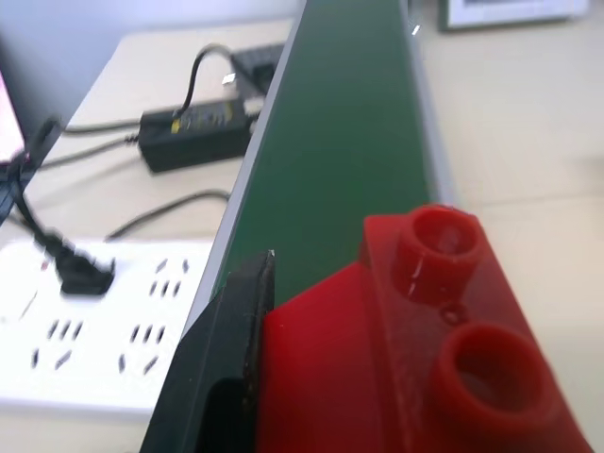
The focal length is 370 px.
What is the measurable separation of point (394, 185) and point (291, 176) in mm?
49

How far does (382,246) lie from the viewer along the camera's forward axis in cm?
6.7

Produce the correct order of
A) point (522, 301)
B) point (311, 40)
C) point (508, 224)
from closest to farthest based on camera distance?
point (522, 301), point (508, 224), point (311, 40)

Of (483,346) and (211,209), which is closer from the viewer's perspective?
(483,346)

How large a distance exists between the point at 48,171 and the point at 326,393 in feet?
1.160

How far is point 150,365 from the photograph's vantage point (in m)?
0.169

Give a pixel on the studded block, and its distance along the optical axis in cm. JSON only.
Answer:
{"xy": [414, 360], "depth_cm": 5.8}

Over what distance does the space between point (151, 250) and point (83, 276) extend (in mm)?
38

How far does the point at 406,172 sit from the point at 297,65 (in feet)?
0.433

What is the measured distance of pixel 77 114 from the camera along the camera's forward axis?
38.7 centimetres

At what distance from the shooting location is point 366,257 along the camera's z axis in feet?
0.223

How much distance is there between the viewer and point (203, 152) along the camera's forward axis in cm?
30.4

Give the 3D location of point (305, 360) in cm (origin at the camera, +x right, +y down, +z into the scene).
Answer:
(0.1, 2.4, 6.8)

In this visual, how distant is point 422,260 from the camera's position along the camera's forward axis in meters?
0.061

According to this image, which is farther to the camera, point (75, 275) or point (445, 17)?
point (445, 17)

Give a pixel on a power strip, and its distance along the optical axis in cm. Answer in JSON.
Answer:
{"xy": [85, 330], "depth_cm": 18.5}

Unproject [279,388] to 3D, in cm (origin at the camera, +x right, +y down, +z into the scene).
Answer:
(-0.4, 2.9, 6.7)

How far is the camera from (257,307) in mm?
75

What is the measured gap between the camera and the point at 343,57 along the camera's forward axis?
0.867 ft
